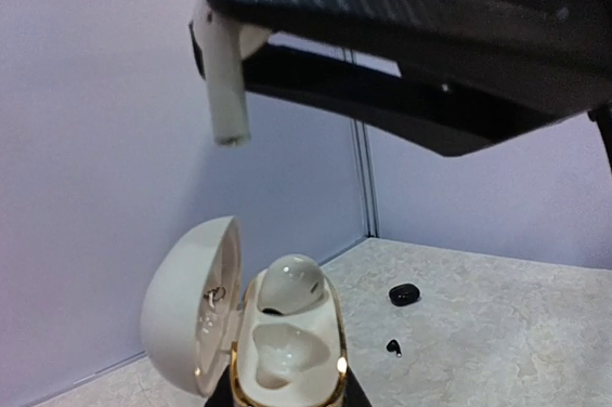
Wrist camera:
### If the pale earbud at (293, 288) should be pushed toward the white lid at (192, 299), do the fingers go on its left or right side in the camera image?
right

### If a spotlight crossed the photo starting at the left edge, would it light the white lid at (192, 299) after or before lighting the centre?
before

